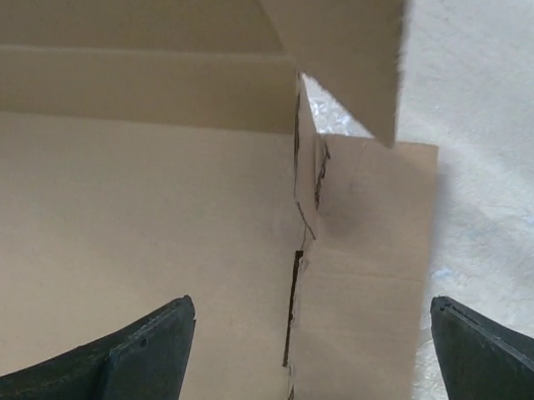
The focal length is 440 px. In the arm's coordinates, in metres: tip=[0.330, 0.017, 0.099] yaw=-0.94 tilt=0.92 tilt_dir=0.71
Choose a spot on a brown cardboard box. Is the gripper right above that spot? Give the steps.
Brown cardboard box: pixel (122, 180)
Spot straight below the gripper: (331, 280)
Error right in the picture ≈ -0.119 m
Error up in the picture ≈ 0.056 m
Picture right, in the arm's axes = (cos(yaw), sin(yaw)) = (cos(-0.94), sin(-0.94)) = (0.590, -0.808)
Picture up, in the arm's axes = (-sin(yaw), cos(yaw)) = (0.808, 0.590)
Move = error right × picture right + error up × picture up = -0.119 × (0.590, -0.808) + 0.056 × (0.808, 0.590) = (-0.025, 0.129) m
Goal = tip + move = (0.330, 0.017) + (-0.025, 0.129) = (0.305, 0.146) m
Length of the move = √((-0.025)² + 0.129²) = 0.131 m
Lined up (within 0.02 m)? 0.131 ≥ 0.02, so no
